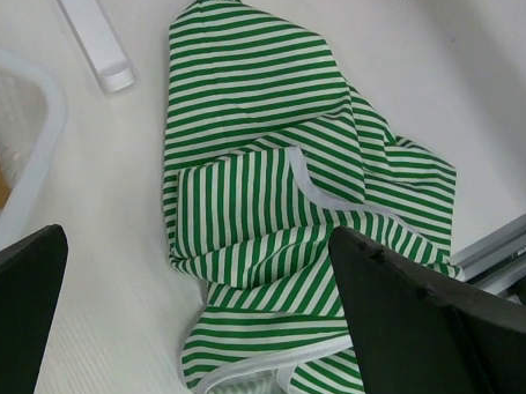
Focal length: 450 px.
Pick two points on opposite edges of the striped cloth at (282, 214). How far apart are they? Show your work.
Real size ~ 25.8 cm
Opposite edges: (164, 214), (451, 214)
Size in the image = 451 - 164 = 287 px
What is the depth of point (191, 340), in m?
0.360
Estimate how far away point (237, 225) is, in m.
0.358
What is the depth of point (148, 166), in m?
0.405
